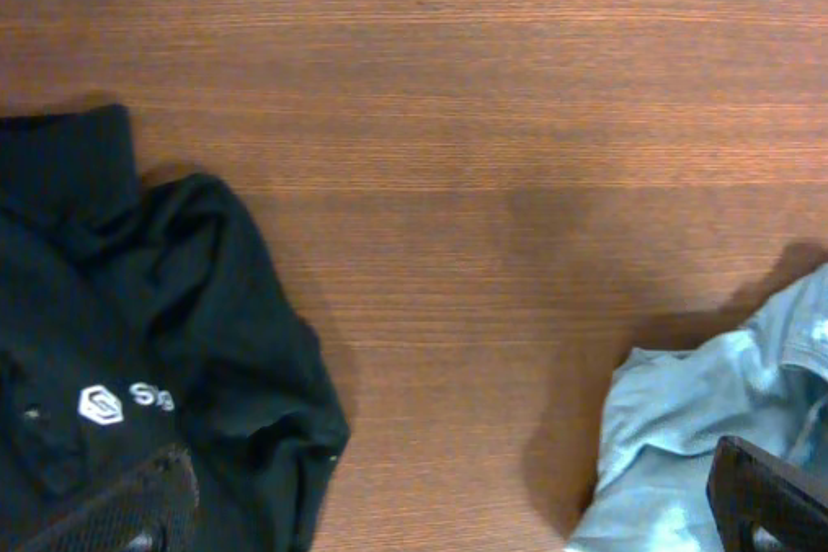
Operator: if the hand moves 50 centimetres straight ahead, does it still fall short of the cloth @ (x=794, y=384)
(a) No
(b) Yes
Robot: (a)
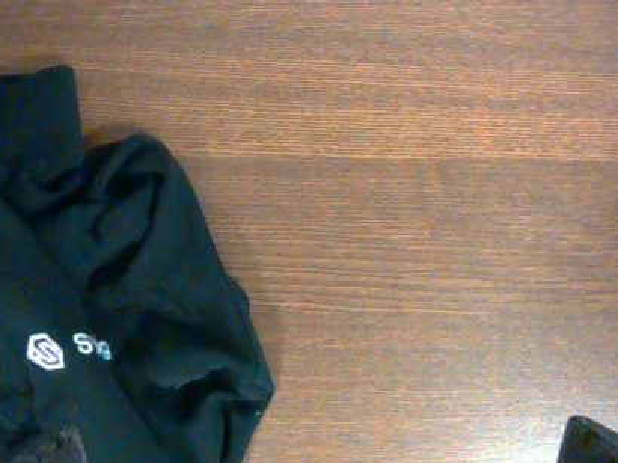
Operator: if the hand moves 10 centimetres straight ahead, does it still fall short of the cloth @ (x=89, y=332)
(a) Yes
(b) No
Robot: (a)
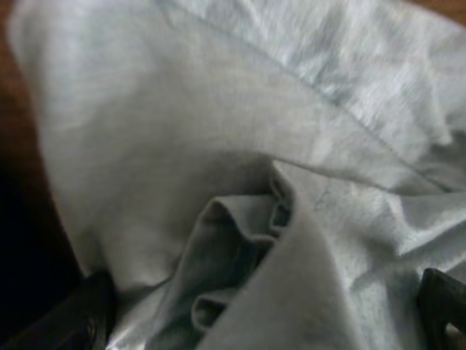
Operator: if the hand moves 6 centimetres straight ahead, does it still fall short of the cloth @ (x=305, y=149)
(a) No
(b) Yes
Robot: (a)
